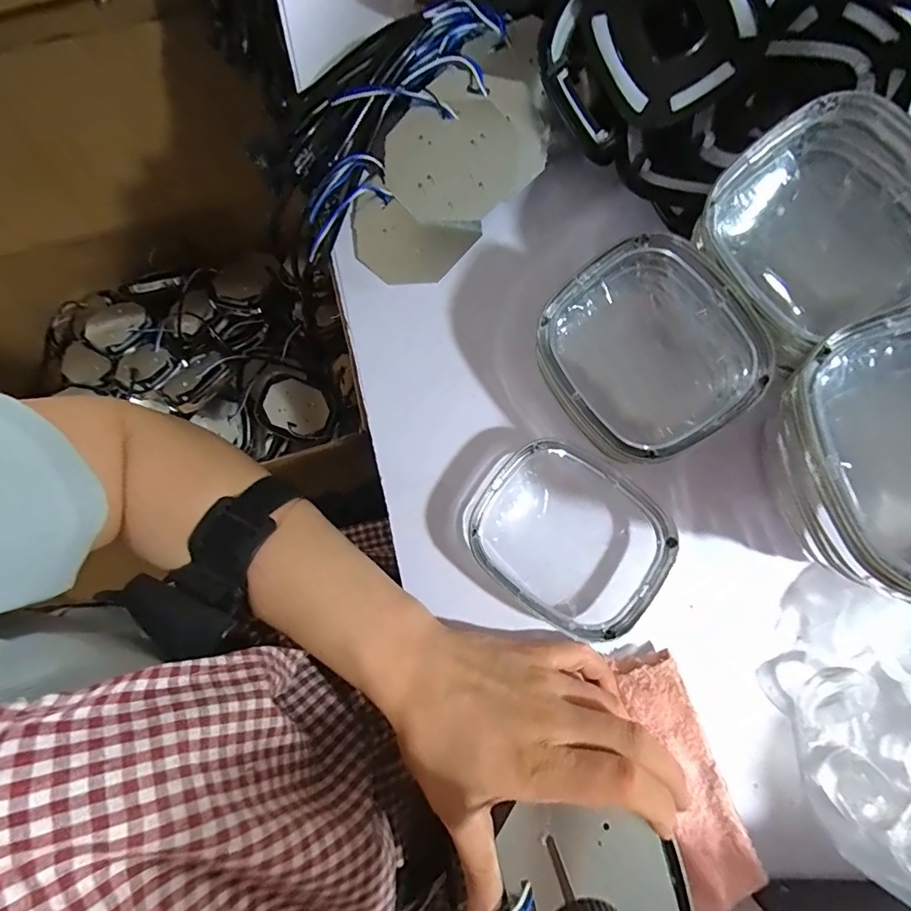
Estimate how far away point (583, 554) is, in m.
0.29
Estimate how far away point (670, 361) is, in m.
0.26
